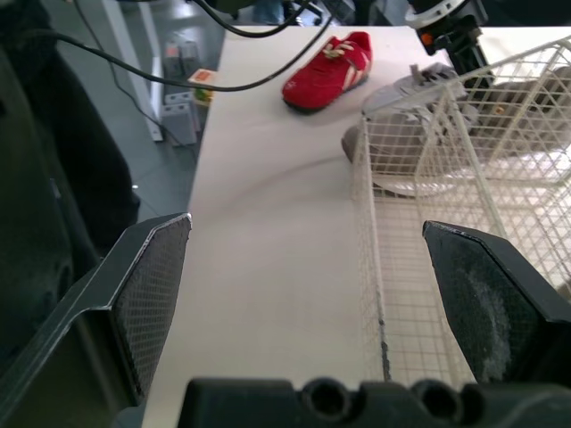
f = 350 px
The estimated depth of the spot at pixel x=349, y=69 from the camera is 48.0 cm.
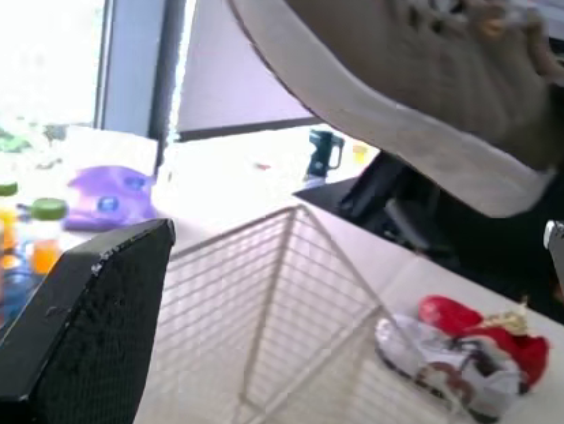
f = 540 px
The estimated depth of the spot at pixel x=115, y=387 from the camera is 7.7 cm.
